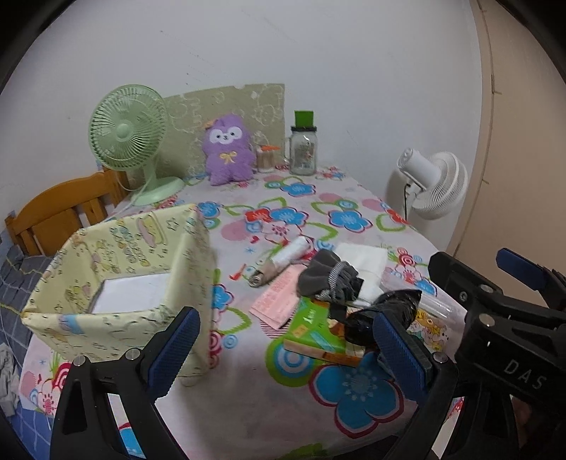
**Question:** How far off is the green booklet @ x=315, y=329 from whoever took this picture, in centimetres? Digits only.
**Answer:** 18.6

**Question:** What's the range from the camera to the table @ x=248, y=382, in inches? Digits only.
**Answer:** 6.6

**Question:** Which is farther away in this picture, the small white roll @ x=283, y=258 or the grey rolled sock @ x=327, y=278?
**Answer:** small white roll

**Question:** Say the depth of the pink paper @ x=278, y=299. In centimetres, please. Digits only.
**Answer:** 23.8

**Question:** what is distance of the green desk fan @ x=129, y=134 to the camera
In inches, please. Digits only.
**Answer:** 13.9

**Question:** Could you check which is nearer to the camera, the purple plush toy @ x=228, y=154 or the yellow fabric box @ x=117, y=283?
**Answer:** yellow fabric box

